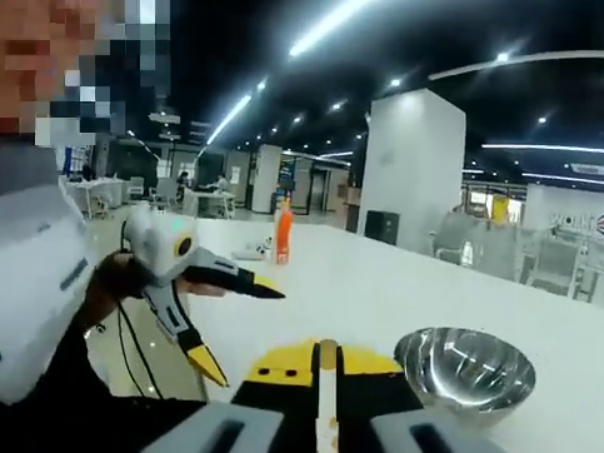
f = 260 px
range the point at <374, 254> to the point at <229, 225> (feet) = 3.0
the point at <116, 264> ↔ the point at <129, 267> distance (feet) = 0.1
the point at <374, 254> compared to the point at <129, 267>, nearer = point at <129, 267>
range to the point at <116, 264> (feet) = 0.9
front-most of the point at <322, 239>, the point at <309, 0> = point at <322, 239>
proximity winner the point at <229, 225> vs the point at <343, 142> = point at <229, 225>
